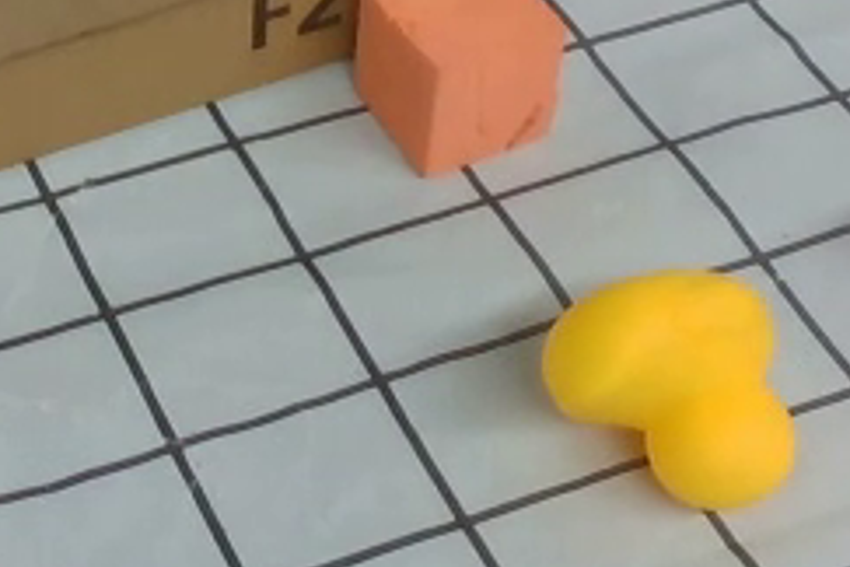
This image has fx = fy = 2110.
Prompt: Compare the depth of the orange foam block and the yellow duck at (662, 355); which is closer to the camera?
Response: the yellow duck

